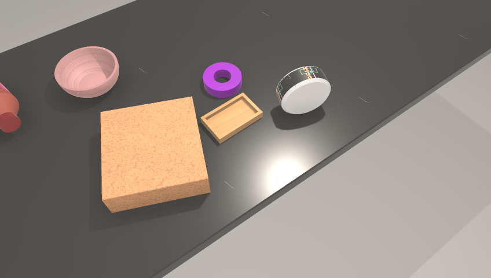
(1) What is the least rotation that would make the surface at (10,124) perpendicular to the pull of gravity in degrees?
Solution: 90
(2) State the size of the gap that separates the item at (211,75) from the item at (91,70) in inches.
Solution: 5.8
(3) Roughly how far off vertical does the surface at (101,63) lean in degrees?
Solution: 39
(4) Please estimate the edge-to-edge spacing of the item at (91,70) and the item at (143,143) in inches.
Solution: 2.2
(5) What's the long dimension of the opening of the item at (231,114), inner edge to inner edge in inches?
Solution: 3.1
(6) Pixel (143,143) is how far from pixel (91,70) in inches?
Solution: 9.1
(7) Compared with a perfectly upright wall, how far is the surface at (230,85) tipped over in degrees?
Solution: 89
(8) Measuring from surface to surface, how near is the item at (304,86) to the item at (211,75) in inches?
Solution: 2.9
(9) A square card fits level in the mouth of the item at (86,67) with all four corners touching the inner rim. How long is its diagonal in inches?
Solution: 3.8
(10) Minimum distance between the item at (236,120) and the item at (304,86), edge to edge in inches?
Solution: 1.3
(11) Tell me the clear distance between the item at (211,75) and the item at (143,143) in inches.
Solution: 1.9
